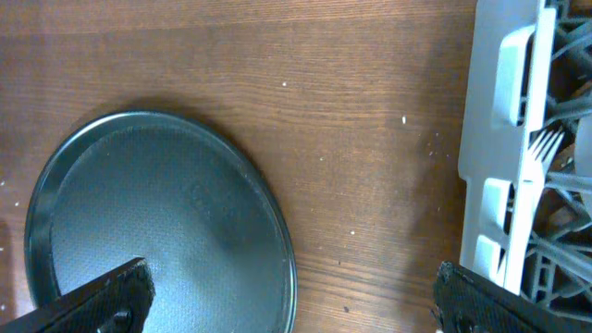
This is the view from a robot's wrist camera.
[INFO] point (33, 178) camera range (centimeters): 41
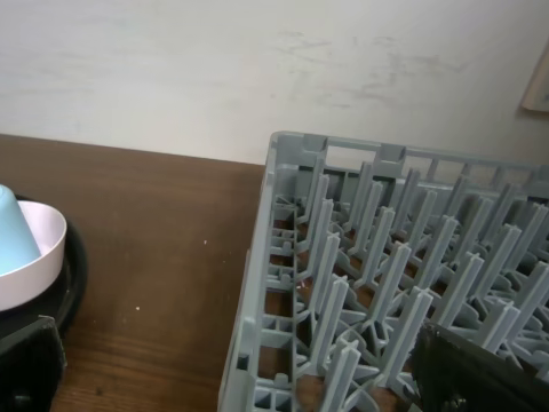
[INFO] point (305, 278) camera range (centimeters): 36
